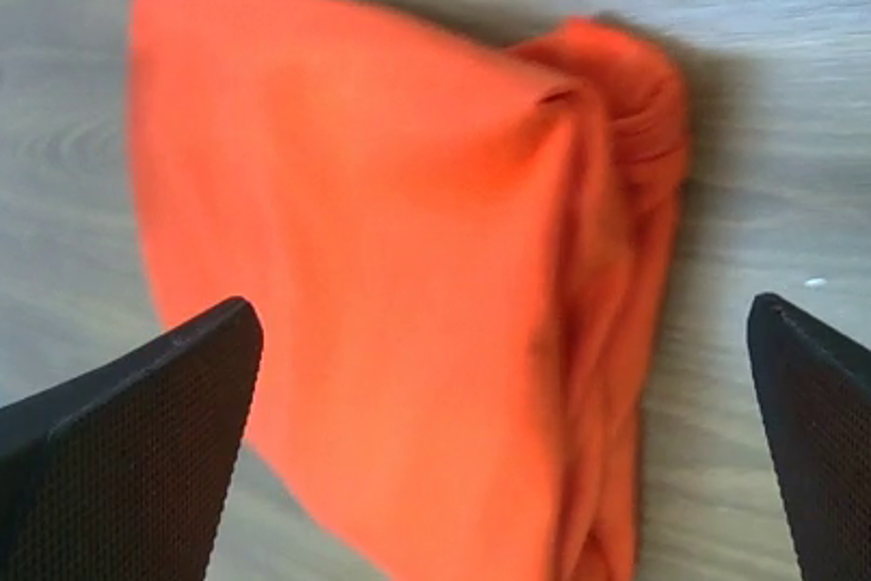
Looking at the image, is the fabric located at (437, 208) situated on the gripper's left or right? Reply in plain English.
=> Left, no doubt.
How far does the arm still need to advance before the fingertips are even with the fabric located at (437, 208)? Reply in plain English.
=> Estimated 6.6 cm.
